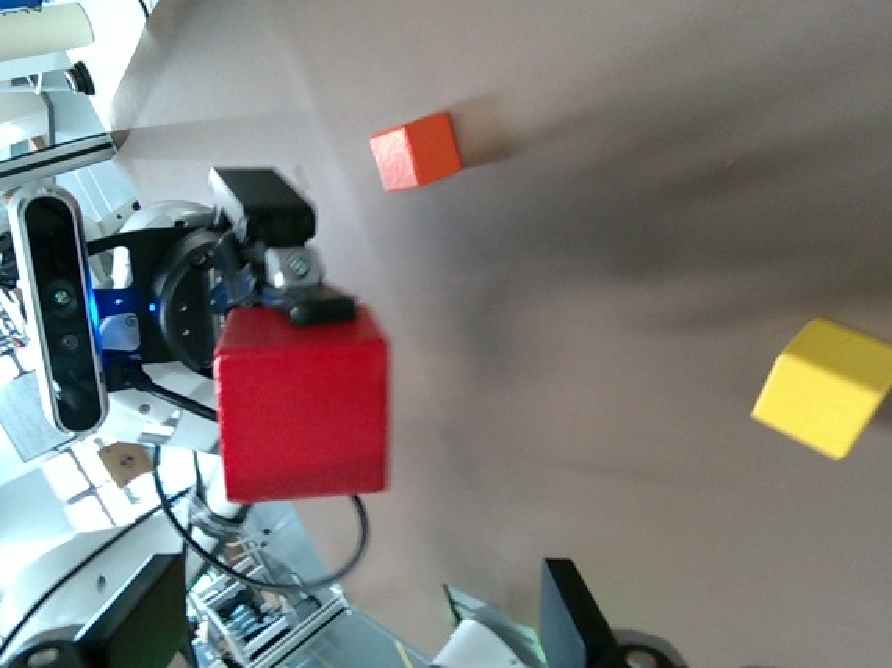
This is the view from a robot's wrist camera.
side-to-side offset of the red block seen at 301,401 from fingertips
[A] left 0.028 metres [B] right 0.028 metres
A
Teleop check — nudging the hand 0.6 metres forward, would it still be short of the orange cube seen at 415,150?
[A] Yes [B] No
B
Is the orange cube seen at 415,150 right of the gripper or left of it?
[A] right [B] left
A
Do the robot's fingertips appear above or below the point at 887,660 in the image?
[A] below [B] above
B
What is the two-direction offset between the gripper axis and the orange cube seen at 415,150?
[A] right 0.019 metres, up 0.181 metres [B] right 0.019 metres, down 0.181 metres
A
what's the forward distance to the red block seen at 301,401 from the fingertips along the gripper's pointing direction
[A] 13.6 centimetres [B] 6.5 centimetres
B
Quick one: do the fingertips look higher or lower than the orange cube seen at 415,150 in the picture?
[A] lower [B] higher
A
